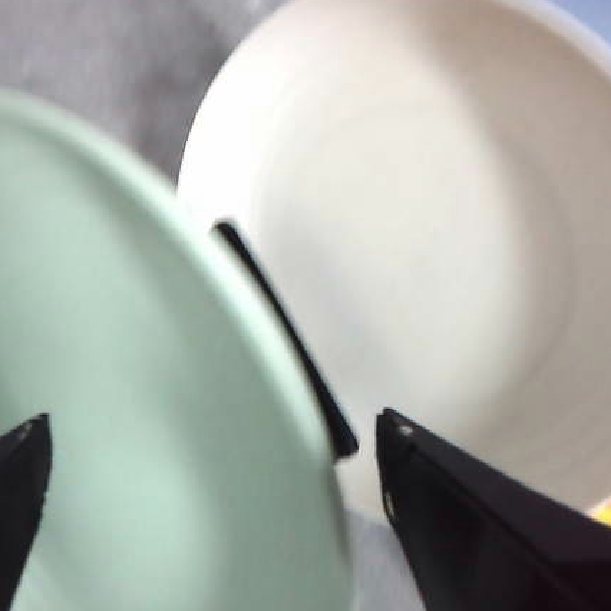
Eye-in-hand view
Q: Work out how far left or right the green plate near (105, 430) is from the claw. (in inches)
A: 1.3 inches to the left
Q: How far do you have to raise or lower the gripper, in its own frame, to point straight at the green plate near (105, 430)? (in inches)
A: 1.2 inches down
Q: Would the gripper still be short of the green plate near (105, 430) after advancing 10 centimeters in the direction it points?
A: no
